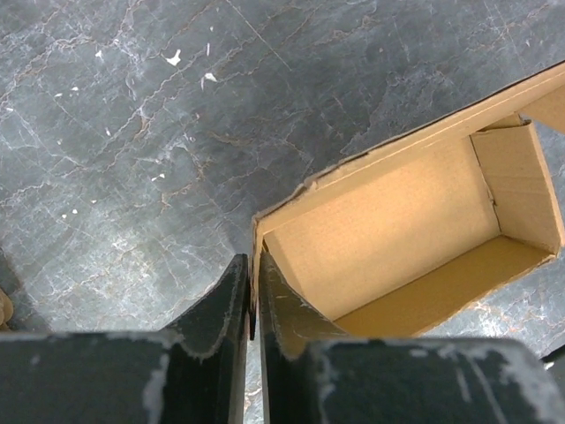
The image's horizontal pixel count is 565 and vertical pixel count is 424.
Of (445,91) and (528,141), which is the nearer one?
(528,141)

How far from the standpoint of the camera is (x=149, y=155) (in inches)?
9.67

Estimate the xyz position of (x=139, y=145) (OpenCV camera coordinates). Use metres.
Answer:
(-0.094, -0.044, 0.243)

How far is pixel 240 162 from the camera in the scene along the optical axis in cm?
26.1

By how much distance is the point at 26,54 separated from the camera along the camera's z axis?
0.220 metres

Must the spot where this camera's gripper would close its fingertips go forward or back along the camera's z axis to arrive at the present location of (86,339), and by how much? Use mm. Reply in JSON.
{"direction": "back", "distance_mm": 116}

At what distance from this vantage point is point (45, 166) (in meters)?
0.231

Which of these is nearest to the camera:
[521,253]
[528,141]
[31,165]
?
[31,165]

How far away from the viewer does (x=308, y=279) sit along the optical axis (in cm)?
28.1

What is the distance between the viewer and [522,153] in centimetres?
25.8

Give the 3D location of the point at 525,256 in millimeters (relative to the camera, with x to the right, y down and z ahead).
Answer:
(171, 32, 280)

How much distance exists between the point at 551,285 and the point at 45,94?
417 millimetres

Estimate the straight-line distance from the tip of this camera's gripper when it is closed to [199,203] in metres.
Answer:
0.121

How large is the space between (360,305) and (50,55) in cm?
27.0

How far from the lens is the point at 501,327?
1.099 ft

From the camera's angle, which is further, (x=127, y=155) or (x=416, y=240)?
(x=416, y=240)

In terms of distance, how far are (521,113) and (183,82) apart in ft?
0.695

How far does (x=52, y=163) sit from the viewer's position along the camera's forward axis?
0.761ft

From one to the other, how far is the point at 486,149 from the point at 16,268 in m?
0.332

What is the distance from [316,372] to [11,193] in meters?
0.263

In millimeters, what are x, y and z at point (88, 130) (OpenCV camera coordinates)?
(-124, -52, 234)

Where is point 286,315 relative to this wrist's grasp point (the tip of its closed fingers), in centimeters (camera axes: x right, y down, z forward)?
(1.3, 0.4, -6.3)

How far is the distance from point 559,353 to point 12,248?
0.449 metres

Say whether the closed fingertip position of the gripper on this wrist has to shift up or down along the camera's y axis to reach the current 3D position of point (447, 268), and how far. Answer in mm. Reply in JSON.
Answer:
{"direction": "down", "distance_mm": 24}

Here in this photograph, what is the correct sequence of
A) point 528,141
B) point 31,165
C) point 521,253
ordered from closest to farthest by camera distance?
point 31,165 < point 528,141 < point 521,253

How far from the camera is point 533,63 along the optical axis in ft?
1.001

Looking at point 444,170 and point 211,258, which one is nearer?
point 211,258
